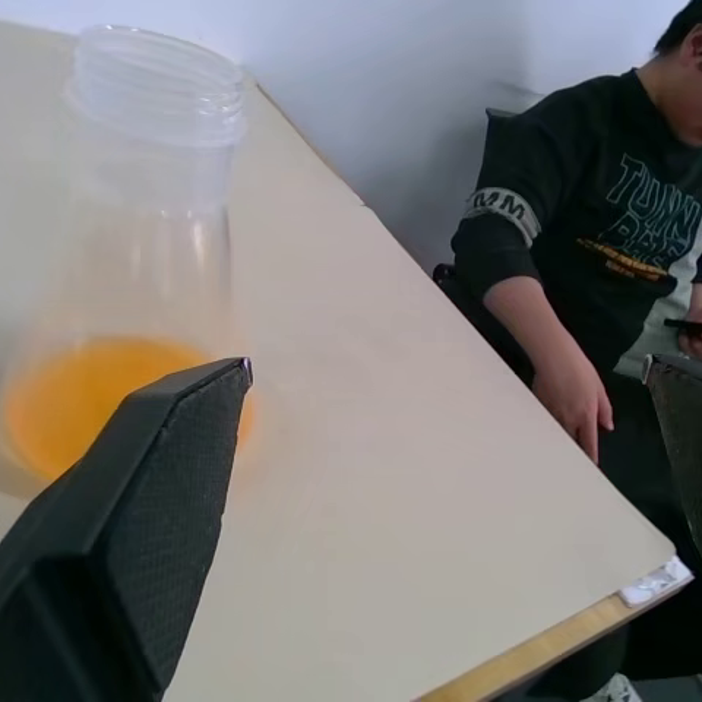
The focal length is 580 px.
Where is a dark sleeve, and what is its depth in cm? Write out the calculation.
Position in the image: (533, 160)
Edge pixels: (478, 178), (559, 204)
Size in the image = √((559 - 478)² + (204 - 178)²) = 85 px
Actual size ≈ 12.4 cm
Distance from the camera = focal length · actual size / size in the image = 580 · 12.4 / 85 = 84.6 cm
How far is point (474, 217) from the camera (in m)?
0.816
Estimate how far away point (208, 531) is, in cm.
8.1
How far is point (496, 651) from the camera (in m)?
0.240
